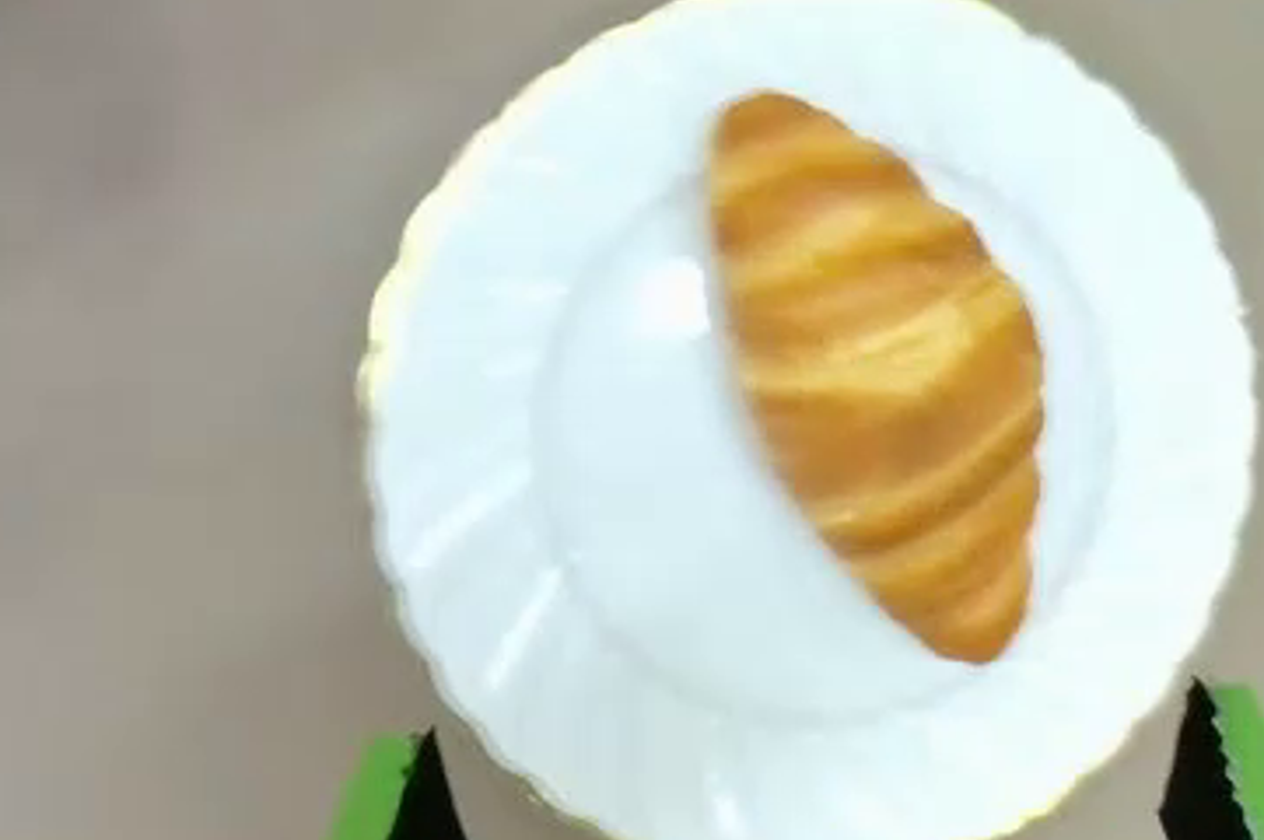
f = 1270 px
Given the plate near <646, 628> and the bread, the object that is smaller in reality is the bread.
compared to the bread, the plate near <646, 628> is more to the left in this shot.
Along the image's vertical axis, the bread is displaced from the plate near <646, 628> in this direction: up.
